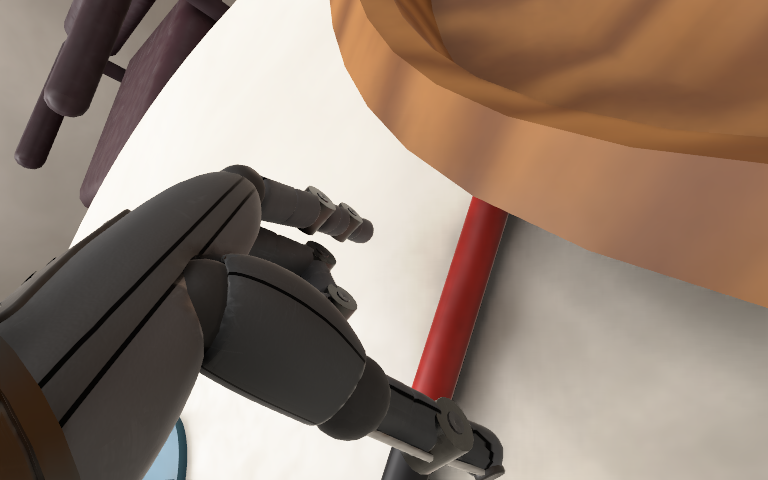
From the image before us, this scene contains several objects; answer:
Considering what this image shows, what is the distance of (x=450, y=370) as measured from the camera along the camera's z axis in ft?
0.521

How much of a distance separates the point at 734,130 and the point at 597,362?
7.6 centimetres

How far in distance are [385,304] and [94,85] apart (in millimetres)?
1169

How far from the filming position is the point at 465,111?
0.277ft

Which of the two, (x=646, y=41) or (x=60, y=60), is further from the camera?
(x=60, y=60)

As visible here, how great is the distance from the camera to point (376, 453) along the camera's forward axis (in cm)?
18.5

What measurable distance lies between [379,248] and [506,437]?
0.110m

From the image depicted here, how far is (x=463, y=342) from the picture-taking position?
0.161m

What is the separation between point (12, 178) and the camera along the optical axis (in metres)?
1.966

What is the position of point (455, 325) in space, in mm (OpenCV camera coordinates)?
(27, 32, 160)

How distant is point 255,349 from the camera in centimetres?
7.6

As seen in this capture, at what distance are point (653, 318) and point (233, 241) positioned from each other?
12.3 cm

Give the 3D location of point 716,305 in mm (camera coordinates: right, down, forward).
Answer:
(94, 18, 119)

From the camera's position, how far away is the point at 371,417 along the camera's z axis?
0.090 metres

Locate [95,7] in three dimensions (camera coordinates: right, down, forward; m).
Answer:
(-0.708, -0.571, 1.037)

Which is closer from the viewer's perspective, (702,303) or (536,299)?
(702,303)

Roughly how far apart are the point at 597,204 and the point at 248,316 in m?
0.060

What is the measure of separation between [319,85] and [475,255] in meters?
0.227

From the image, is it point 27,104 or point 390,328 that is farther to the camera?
point 27,104

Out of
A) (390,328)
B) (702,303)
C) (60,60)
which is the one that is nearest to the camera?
(702,303)

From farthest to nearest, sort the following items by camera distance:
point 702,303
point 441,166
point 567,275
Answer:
point 567,275
point 702,303
point 441,166

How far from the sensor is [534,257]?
162 millimetres

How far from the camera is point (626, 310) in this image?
13.4cm
